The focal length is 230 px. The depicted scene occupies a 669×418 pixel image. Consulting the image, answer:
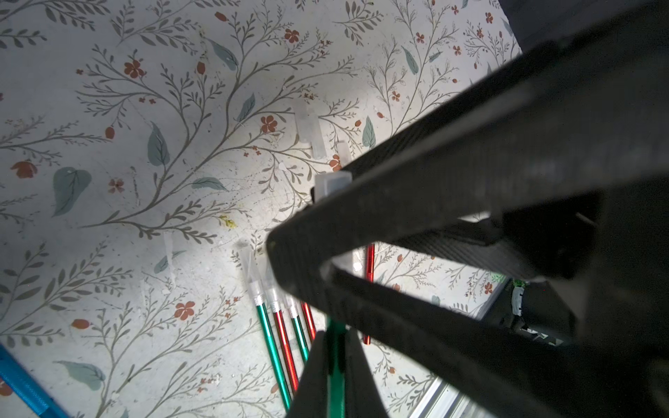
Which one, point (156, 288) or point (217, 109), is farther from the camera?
point (217, 109)

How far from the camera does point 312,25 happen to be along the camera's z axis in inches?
9.51

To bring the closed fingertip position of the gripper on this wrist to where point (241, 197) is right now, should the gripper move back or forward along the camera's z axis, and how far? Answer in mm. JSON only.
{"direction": "forward", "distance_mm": 111}

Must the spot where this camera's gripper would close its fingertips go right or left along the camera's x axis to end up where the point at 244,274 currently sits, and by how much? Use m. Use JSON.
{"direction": "left", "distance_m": 0.076}

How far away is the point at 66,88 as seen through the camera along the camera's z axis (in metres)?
0.168

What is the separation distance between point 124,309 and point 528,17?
23.88 inches

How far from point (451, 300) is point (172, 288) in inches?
11.46

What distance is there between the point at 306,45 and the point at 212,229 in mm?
191

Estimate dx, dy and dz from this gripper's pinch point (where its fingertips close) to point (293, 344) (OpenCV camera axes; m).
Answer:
(-0.037, 0.066, 0.119)

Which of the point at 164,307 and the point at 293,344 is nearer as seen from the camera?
the point at 164,307

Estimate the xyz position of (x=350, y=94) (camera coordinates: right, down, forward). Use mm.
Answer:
(18, -115, 253)

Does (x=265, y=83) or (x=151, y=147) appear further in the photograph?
(x=265, y=83)

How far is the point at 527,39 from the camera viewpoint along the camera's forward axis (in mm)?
373

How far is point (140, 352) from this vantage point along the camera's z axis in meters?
0.173

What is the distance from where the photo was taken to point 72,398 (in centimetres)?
15.8

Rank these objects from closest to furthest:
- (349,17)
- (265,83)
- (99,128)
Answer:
(99,128)
(265,83)
(349,17)

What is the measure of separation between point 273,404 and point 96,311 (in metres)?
0.152

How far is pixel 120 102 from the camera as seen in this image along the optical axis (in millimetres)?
179

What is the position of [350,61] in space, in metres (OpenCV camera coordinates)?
(0.019, -0.150, 0.256)

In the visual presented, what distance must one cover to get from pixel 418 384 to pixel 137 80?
37.8cm

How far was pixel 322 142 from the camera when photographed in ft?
0.747

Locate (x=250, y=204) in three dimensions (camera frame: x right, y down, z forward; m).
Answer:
(-0.074, -0.004, 0.208)

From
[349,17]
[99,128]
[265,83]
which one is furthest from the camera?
[349,17]

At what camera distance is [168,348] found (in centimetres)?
17.9

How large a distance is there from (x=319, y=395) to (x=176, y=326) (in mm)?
172

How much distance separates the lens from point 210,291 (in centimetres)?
19.2

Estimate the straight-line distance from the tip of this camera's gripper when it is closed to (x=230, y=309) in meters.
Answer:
0.137
